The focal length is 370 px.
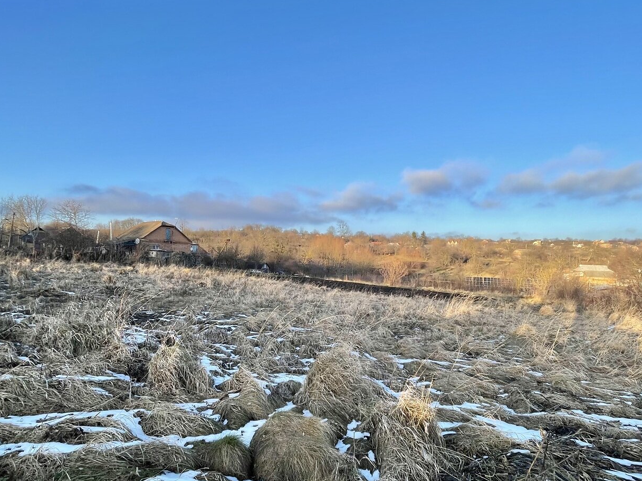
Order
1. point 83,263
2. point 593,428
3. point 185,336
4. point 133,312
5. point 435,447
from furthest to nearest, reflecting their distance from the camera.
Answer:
point 83,263 → point 133,312 → point 185,336 → point 593,428 → point 435,447

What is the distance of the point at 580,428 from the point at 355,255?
39.0 m

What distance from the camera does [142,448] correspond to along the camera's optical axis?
2.98 m

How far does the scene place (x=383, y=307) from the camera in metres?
12.5

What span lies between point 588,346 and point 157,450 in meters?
9.27

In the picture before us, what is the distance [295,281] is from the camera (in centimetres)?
2298

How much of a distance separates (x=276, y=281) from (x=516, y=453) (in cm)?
1680

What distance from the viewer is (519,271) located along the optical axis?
24.8 metres

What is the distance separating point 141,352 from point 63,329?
120 cm

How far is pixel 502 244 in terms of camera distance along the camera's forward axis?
203ft

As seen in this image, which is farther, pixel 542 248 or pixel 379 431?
pixel 542 248

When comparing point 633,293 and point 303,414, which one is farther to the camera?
point 633,293

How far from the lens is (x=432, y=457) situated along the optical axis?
302 cm

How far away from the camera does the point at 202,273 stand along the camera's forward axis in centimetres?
1954

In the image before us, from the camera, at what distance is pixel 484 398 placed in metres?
4.82

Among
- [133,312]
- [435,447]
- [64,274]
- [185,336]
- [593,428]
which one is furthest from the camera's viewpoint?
[64,274]

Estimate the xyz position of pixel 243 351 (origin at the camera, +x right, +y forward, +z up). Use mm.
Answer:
(-1303, 6189, -1913)

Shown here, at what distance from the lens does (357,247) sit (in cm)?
4764

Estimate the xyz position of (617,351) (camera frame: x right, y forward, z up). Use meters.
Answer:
(6.47, 7.79, -2.46)

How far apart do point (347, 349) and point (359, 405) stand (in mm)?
1156

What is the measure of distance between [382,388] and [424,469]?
174 centimetres

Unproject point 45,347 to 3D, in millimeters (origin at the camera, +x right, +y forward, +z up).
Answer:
(-3876, 5187, -1537)

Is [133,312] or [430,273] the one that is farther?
[430,273]
